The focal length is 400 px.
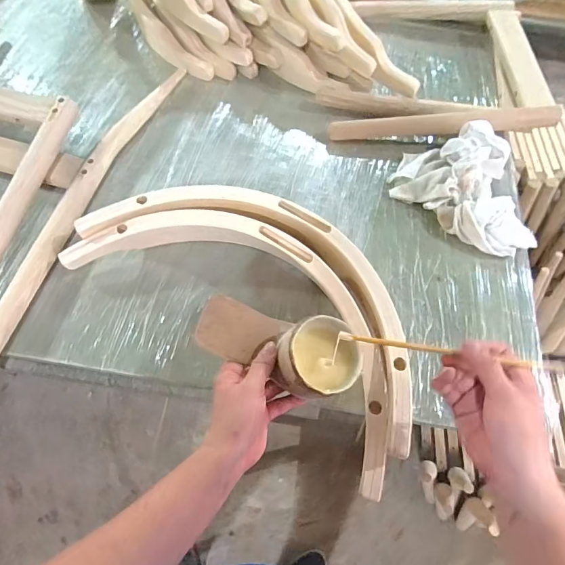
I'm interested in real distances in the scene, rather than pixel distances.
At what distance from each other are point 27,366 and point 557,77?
287.5cm

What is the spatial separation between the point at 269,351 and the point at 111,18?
934mm

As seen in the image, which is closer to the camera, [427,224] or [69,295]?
[69,295]

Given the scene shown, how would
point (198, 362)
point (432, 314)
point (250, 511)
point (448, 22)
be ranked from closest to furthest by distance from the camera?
point (198, 362)
point (432, 314)
point (448, 22)
point (250, 511)

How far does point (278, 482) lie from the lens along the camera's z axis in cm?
122.5

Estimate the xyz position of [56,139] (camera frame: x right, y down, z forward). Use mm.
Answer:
(-381, -242, 682)

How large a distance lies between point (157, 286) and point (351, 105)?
0.516 metres

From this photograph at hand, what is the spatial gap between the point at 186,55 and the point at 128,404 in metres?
1.012

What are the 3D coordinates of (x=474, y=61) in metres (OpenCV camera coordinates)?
(0.432, -0.497, 0.910)

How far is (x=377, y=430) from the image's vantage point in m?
0.472

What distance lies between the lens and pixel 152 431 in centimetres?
127.2

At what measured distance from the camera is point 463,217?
0.653 meters

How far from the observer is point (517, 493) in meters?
0.312

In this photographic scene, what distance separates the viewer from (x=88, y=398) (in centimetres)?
130.0

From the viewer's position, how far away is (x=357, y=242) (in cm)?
66.5

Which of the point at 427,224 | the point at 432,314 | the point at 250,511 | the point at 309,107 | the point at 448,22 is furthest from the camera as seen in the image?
the point at 250,511

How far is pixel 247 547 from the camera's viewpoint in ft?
3.755

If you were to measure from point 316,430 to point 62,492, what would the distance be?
765 mm

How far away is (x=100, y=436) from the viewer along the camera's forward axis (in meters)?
1.273

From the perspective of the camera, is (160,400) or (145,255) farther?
(160,400)

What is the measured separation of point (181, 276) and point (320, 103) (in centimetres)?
44.6

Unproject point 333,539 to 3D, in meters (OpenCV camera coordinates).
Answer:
(0.144, 0.723, 1.138)
